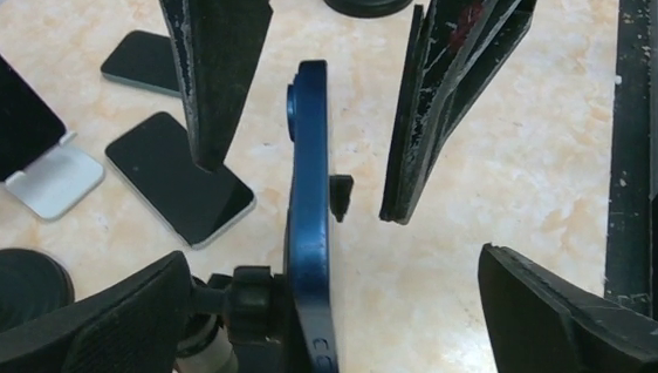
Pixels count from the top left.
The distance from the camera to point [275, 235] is 0.42 metres.
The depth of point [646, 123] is 0.48 metres.
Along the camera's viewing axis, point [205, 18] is 0.14 metres out.
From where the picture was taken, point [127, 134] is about 0.48 metres away.
